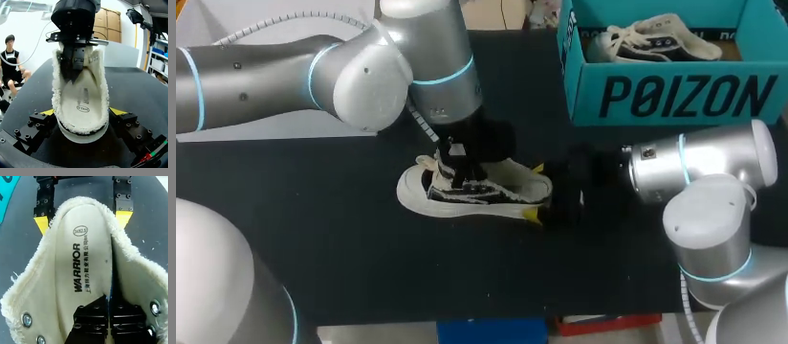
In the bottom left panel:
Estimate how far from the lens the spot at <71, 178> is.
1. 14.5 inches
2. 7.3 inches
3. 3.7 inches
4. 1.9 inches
2
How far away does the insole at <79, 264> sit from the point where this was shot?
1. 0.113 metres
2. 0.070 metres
1
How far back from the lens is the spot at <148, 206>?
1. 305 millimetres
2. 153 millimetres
2
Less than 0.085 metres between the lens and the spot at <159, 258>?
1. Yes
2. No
2
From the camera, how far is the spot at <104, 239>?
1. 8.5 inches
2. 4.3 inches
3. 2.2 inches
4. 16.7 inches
2
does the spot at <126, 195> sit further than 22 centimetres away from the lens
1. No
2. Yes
1
